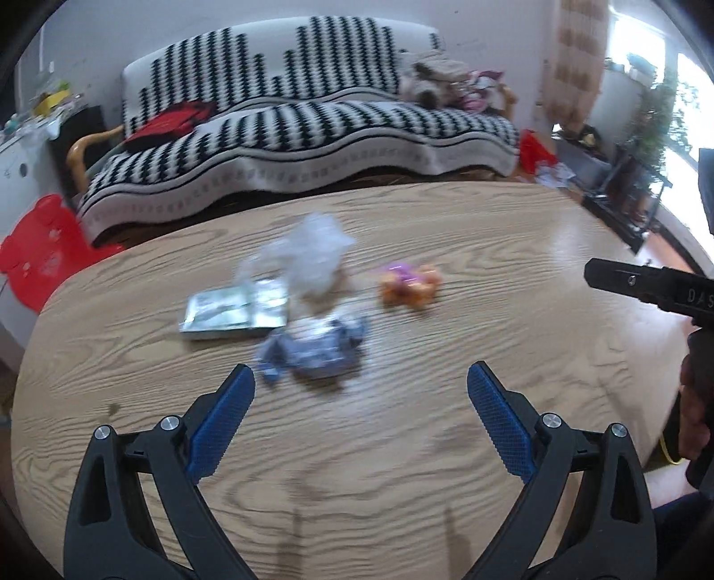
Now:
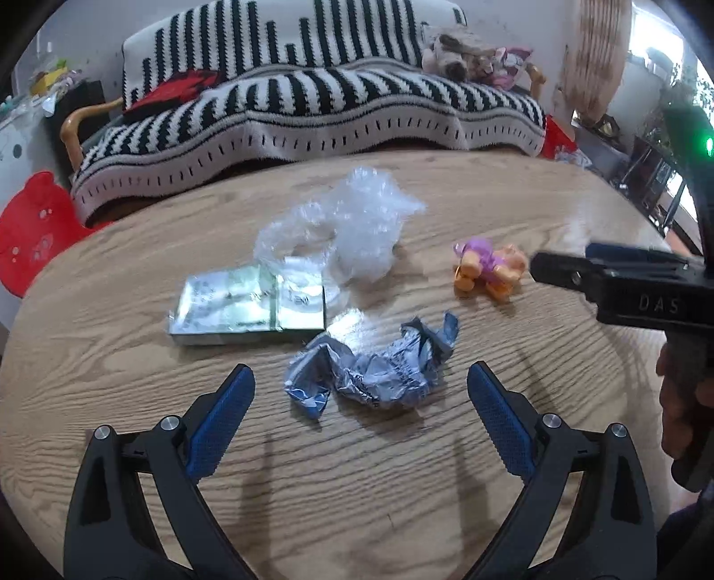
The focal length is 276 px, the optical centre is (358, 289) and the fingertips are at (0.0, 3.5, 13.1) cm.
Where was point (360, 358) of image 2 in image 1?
[297, 343]
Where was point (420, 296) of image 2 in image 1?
[355, 305]
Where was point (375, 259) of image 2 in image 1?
[317, 281]
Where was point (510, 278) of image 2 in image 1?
[422, 290]
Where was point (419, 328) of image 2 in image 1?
[340, 324]
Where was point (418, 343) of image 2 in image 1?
[337, 334]
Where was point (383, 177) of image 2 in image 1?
[328, 220]
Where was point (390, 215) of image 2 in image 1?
[331, 249]
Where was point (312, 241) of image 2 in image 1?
[278, 268]
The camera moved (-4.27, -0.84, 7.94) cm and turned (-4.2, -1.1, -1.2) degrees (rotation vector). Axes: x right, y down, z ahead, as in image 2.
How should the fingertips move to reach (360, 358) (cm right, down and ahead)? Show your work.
Same point in image 1: (297, 343)
Lens distortion: small
Corrected for the turn = (297, 343) rotated by (4.2, 1.1, 1.2) degrees = (302, 321)
Parallax in x = 302 - 360 = -58 px
Pixels from centre = 302 - 358 = -56 px
Depth = (focal length * move right - pixels from centre * move ahead) / parallax = (276 * (-4.27) - (-56) * 7.94) / (-58) = (-1178.52 - (-444.64)) / (-58) = -733.88 / (-58) = 12.7 cm
Right of the camera = (x - centre x) * depth / focal length = (360 - 358) * 12.7 / 276 = 0.1 cm
Down from the camera = (y - centre y) * depth / focal length = (358 - 289) * 12.7 / 276 = 3.2 cm
Offset = (right, down, depth) - fingertips = (0.1, 3.2, 12.7) - (0.0, 3.5, 13.1) = (0.1, -0.3, -0.4) cm
Between the fingers? yes
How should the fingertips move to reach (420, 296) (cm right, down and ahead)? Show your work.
Same point in image 1: (355, 305)
Lens distortion: small
Corrected for the turn = (355, 305) rotated by (4.2, 1.1, 1.2) degrees = (360, 285)
Parallax in x = 360 - 420 = -60 px
Pixels from centre = 360 - 358 = 2 px
Depth = (focal length * move right - pixels from centre * move ahead) / parallax = (276 * (-4.27) - 2 * 7.94) / (-60) = (-1178.52 - 15.88) / (-60) = -1194.4 / (-60) = 19.9 cm
Right of the camera = (x - centre x) * depth / focal length = (420 - 358) * 19.9 / 276 = 4.5 cm
Down from the camera = (y - centre y) * depth / focal length = (296 - 289) * 19.9 / 276 = 0.5 cm
Offset = (right, down, depth) - fingertips = (4.5, 0.5, 19.9) - (0.0, 3.5, 13.1) = (4.5, -3.0, 6.8) cm
Between the fingers? no
